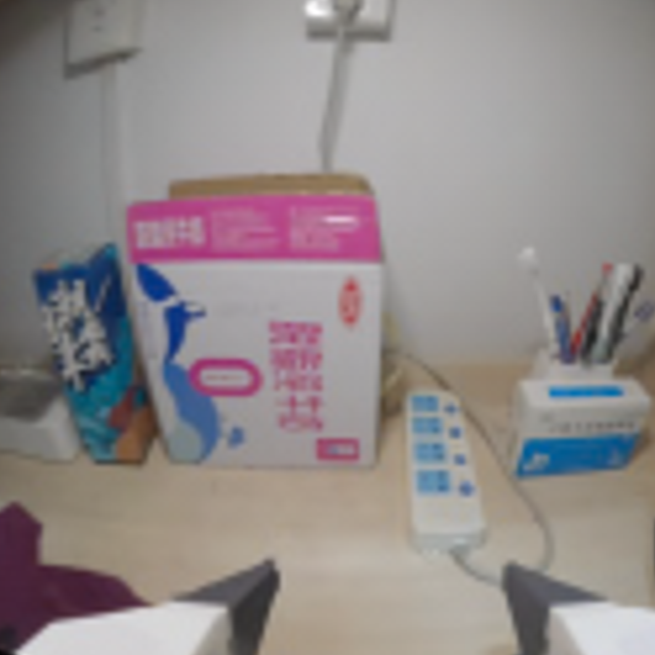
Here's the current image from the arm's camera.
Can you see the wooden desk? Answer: yes
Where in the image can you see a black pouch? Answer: I don't see any black pouch in this image.
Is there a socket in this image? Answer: yes
